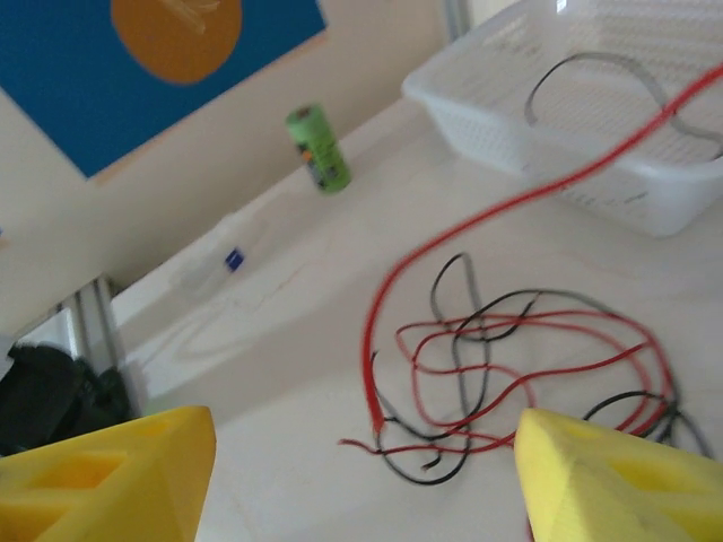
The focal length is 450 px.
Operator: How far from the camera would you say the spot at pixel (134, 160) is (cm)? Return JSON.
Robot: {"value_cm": 61.2}
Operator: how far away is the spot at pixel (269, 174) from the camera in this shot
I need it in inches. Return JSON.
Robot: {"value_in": 28.8}
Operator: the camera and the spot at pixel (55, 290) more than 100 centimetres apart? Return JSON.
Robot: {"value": false}
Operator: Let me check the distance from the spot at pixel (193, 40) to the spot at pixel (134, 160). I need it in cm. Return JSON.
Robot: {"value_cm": 18.1}
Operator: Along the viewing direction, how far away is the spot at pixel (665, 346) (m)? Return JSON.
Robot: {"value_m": 0.321}
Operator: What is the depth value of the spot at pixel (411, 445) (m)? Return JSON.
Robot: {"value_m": 0.337}
